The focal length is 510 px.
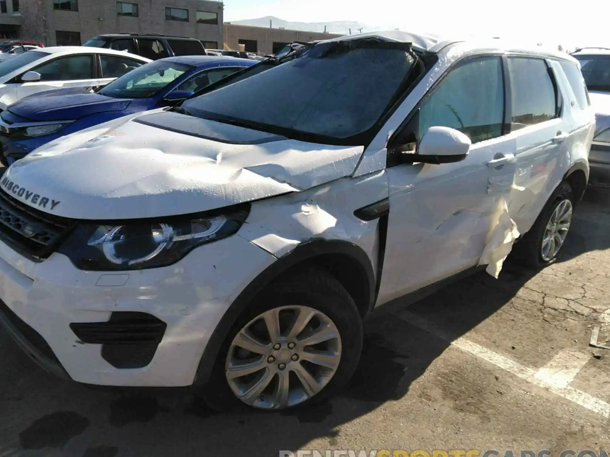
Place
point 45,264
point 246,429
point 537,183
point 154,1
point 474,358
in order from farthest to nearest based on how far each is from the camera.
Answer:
point 154,1
point 537,183
point 474,358
point 246,429
point 45,264

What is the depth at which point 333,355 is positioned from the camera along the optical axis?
2.47 metres

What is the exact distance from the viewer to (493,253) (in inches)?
133

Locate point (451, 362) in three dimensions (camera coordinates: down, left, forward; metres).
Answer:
(0.80, -0.87, 3.06)

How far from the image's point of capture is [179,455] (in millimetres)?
2204

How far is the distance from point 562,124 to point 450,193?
1.72 meters

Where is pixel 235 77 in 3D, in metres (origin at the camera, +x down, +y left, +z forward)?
(-1.10, 0.51, 3.69)

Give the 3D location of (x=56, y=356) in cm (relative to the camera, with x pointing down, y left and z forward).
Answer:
(52, 100, 202)

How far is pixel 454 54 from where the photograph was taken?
9.66 ft

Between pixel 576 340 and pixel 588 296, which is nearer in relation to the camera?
pixel 576 340

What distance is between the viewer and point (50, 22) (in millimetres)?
41186

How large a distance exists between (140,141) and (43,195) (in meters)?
0.61

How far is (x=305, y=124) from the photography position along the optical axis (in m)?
2.71

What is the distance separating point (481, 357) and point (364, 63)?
190 cm

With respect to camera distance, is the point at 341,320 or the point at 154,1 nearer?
the point at 341,320

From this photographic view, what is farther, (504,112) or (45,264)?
(504,112)

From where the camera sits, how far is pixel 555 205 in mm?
4185

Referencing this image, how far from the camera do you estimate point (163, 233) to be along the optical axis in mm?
1974

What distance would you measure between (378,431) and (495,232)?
1578 millimetres

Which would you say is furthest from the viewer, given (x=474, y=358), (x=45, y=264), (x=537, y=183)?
(x=537, y=183)

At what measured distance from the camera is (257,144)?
248cm

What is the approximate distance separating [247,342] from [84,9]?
158ft

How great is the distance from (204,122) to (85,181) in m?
0.98
